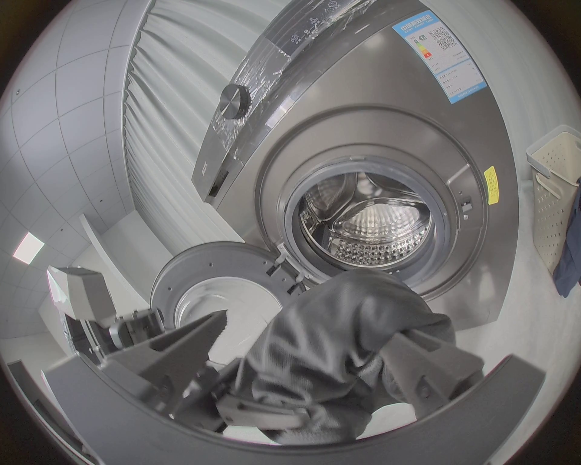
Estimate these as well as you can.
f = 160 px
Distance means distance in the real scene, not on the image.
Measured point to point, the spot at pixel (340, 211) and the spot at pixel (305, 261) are 301 mm apart.
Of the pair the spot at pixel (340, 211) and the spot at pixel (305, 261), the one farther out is the spot at pixel (340, 211).
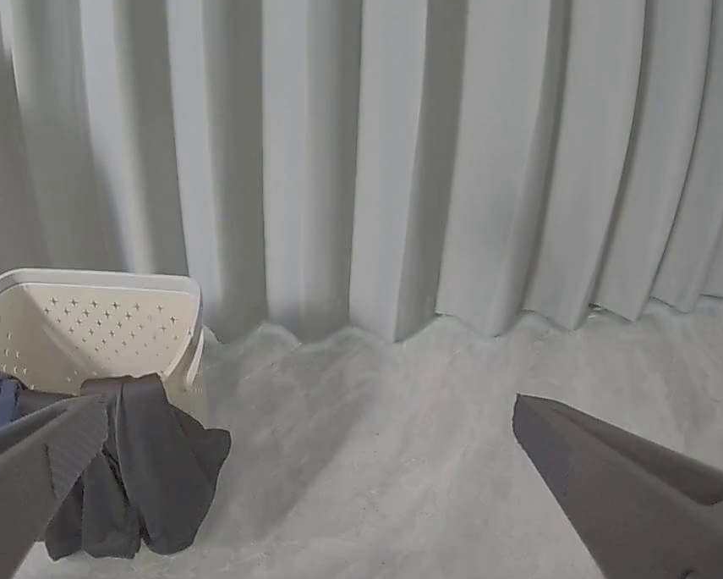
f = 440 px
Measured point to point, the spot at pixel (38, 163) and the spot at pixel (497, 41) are 1026 mm apart.
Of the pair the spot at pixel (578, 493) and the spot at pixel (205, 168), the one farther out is the spot at pixel (205, 168).
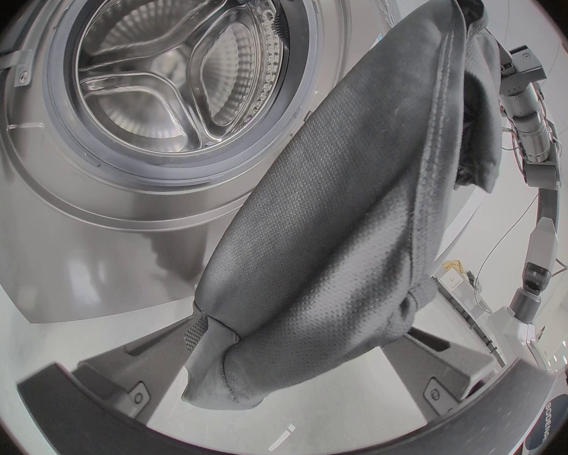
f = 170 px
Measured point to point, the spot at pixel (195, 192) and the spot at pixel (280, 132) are 161 mm apart.
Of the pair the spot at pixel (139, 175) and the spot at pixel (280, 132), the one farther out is the spot at pixel (280, 132).
